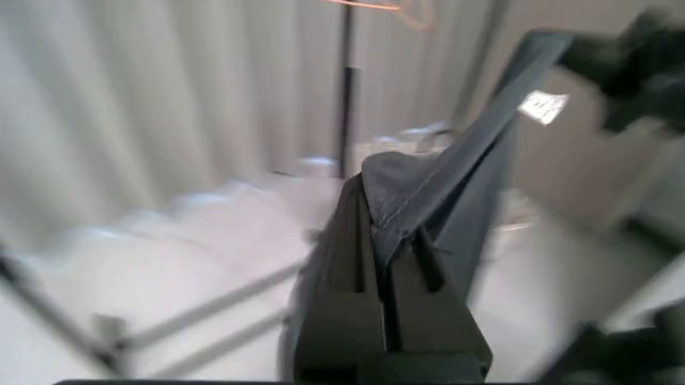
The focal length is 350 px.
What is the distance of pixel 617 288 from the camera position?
125.9 centimetres

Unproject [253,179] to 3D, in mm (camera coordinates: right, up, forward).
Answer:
(-387, 71, 1536)

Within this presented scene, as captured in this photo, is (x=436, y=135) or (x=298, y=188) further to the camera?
(x=436, y=135)

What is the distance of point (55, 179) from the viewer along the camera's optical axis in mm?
1132

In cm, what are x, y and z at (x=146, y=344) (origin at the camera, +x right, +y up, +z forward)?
(-57.8, -44.4, 102.5)

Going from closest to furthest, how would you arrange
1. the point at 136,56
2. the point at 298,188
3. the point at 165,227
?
1. the point at 136,56
2. the point at 165,227
3. the point at 298,188

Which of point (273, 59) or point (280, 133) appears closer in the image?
point (273, 59)

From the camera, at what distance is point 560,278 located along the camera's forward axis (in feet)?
4.202

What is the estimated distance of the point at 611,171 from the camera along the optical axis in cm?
131.4

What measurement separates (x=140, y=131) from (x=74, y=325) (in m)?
0.641

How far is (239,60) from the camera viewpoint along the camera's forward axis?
117.7cm

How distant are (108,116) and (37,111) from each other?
16.9 cm

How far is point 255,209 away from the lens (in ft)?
4.823

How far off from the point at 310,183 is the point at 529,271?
0.962m

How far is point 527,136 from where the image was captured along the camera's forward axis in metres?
1.543

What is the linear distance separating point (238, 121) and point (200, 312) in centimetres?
70.2

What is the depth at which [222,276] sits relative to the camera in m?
1.219

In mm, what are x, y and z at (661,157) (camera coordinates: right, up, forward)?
(1091, 129, 1178)

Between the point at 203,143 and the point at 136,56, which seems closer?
the point at 136,56

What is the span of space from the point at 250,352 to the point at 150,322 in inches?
13.35

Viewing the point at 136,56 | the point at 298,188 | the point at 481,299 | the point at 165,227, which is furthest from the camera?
the point at 298,188

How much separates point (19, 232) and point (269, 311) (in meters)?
0.852

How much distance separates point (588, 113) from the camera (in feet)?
4.355
